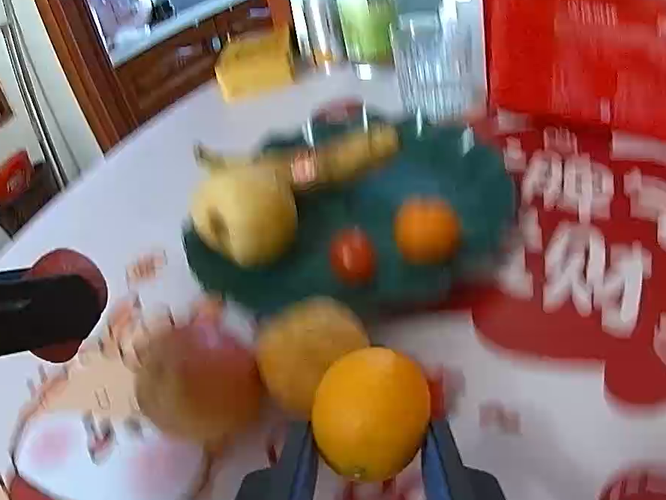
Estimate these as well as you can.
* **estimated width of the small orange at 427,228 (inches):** 1.6
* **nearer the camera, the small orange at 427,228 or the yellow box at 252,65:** small orange
